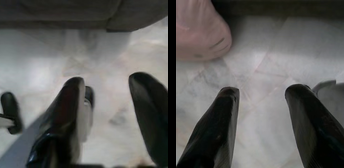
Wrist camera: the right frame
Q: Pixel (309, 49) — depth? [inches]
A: Roughly 23.8 in.
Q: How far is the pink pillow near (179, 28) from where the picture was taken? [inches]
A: Roughly 16.1 in.
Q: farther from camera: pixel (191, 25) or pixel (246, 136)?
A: Pixel (246, 136).
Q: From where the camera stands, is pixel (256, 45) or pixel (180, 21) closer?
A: Pixel (180, 21).
